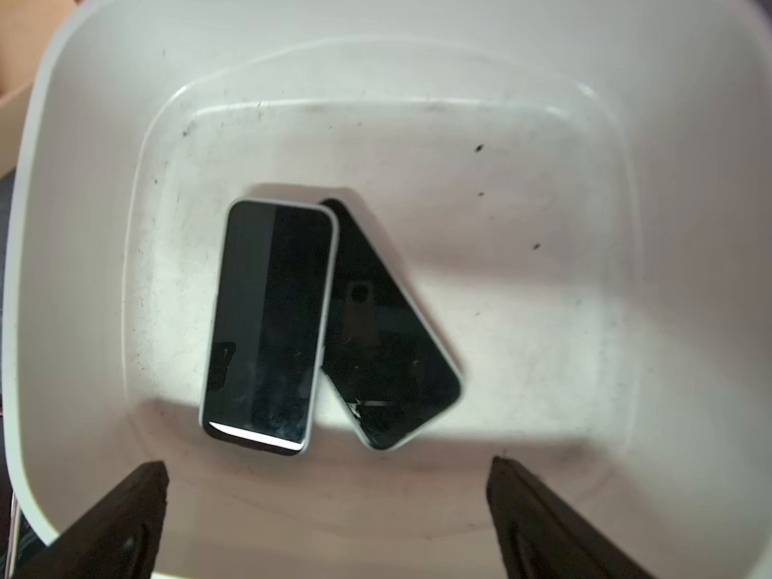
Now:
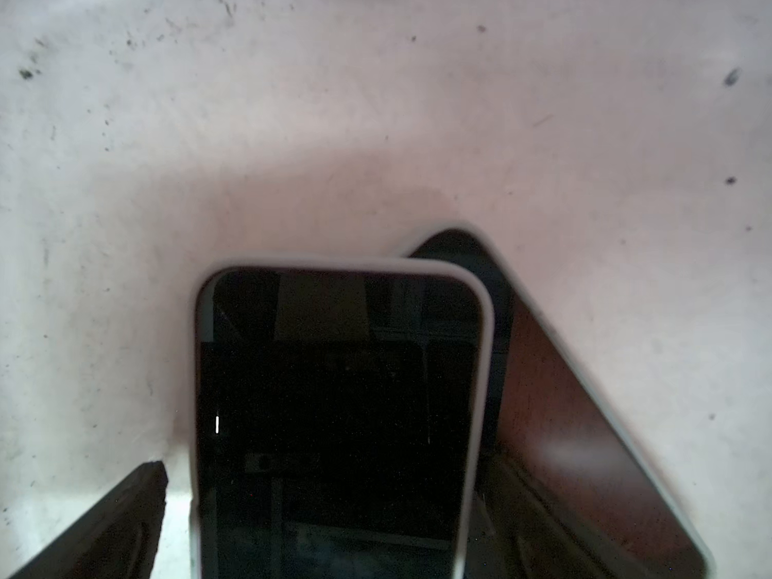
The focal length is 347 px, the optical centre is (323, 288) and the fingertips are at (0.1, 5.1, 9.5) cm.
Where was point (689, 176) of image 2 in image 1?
[458, 189]
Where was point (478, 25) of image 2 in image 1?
[358, 122]
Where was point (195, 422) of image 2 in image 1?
[222, 267]
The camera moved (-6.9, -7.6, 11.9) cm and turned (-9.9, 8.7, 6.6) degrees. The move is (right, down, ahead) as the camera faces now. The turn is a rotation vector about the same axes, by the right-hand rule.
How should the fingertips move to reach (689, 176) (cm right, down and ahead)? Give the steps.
Same point in image 1: (458, 189)
Lens distortion: small
With the camera's turn undone = (458, 189) rotated by (9.9, -8.7, -6.6) degrees = (392, 114)
Disparity in x = 392 - 689 = -297 px
Pixels from centre = 392 - 323 = 69 px
Depth = (focal length * move right - pixels from centre * move ahead) / disparity = (347 * (-6.9) - 69 * 11.9) / (-297) = (-2394.3 - 821.1) / (-297) = -3215.4 / (-297) = 10.8 cm
Right of the camera ~ 11.5 cm
Down from the camera ~ -3.2 cm
From the fingertips = (right, down, depth) - fingertips = (11.5, -3.2, 10.8) - (0.1, 5.1, 9.5) = (11.4, -8.3, 1.3) cm
Would closing now pinch that exact spot? no
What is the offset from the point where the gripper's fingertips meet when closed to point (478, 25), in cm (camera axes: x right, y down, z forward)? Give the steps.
Same point in image 1: (358, 122)
Lens distortion: small
With the camera's turn undone = (358, 122) rotated by (9.9, -8.7, -6.6) degrees = (281, 41)
Disparity in x = 281 - 478 = -197 px
Pixels from centre = 281 - 323 = -42 px
Depth = (focal length * move right - pixels from centre * move ahead) / disparity = (347 * (-6.9) - (-42) * 11.9) / (-197) = (-2394.3 - (-499.8)) / (-197) = -1894.5 / (-197) = 9.6 cm
Right of the camera ~ 4.3 cm
Down from the camera ~ -6.8 cm
From the fingertips = (right, down, depth) - fingertips = (4.3, -6.8, 9.6) - (0.1, 5.1, 9.5) = (4.2, -11.9, 0.1) cm
Would closing now pinch that exact spot? no
